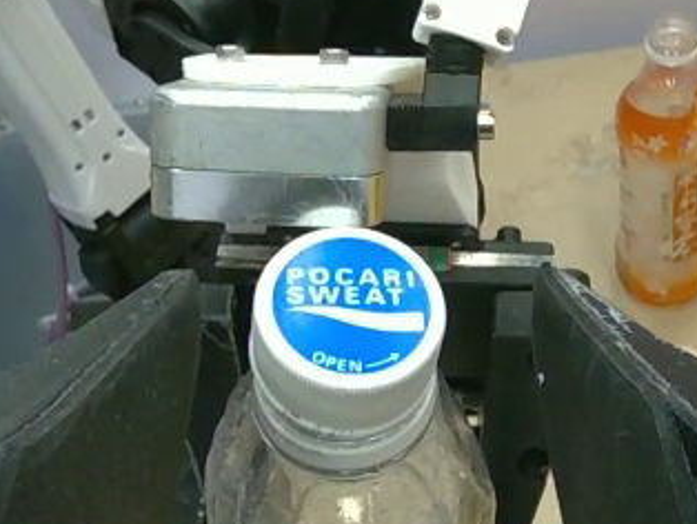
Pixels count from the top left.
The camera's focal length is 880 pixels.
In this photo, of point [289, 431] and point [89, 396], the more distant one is point [289, 431].
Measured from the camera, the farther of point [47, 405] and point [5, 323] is point [5, 323].
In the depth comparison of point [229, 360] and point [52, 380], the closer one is point [52, 380].
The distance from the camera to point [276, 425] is 140 mm.
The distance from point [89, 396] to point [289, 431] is 51 mm.
